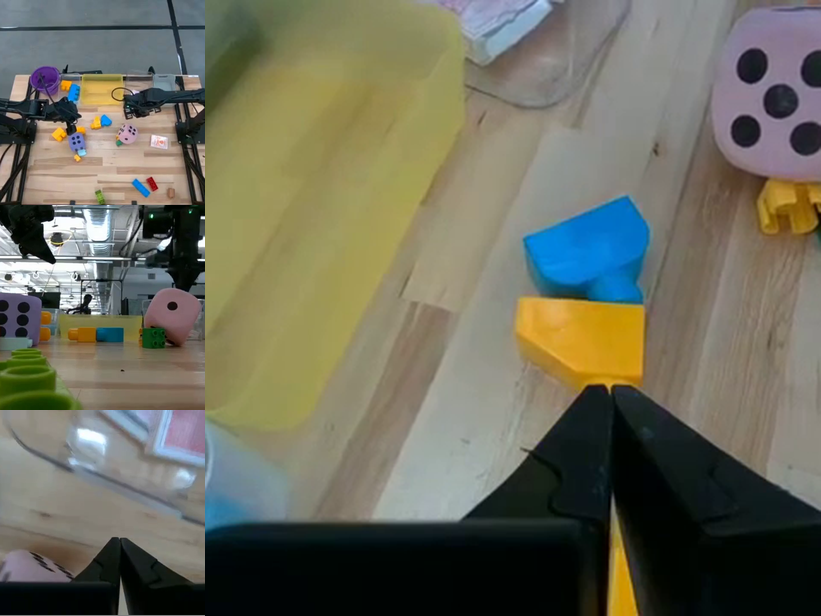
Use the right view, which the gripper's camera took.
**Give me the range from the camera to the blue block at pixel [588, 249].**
Around 288 millimetres

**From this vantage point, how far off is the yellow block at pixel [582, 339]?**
Around 265 millimetres

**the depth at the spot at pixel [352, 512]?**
Around 272 millimetres

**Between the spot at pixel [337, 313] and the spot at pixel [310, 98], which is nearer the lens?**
The spot at pixel [337, 313]

